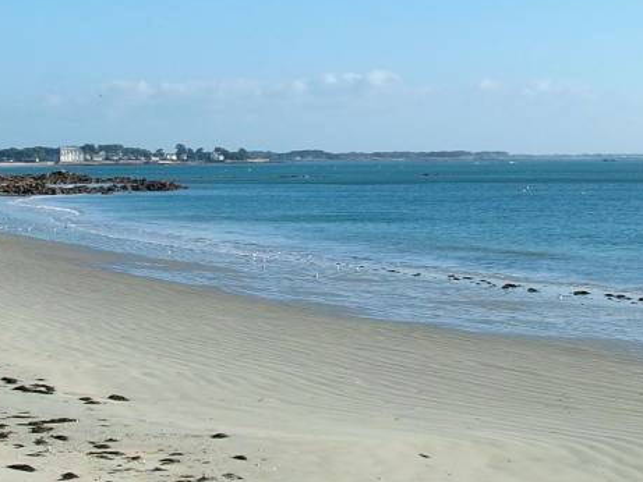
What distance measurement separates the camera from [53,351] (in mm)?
13784

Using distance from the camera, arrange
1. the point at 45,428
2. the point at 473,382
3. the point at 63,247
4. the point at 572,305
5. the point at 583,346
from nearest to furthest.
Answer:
the point at 45,428 → the point at 473,382 → the point at 583,346 → the point at 572,305 → the point at 63,247

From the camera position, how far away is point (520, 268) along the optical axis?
30.0m

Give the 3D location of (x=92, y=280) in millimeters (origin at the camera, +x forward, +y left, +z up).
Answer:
(23291, 4934, -857)

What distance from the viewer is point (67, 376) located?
39.8 feet

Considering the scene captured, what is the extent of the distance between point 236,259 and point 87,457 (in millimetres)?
22688

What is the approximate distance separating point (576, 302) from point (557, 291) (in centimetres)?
218

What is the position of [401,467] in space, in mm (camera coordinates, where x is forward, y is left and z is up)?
(8601, -630, -1798)

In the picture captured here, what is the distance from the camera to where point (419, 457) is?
888 cm

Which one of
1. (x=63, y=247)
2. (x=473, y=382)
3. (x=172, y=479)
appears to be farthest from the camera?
(x=63, y=247)

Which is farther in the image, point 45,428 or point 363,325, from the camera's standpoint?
point 363,325

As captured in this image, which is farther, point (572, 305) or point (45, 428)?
point (572, 305)

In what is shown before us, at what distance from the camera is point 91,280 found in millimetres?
23275

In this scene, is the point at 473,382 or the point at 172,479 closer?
the point at 172,479

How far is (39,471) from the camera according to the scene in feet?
26.4

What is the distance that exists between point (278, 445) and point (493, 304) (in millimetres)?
12395

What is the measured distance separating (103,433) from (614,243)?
3303 centimetres

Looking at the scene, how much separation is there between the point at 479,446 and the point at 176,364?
503 centimetres

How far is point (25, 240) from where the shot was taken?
35.8 metres

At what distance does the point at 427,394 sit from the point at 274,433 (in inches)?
110

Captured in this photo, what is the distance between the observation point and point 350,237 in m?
43.0

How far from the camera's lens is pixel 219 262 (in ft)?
98.4

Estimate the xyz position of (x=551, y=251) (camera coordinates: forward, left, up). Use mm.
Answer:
(36111, -7593, -350)
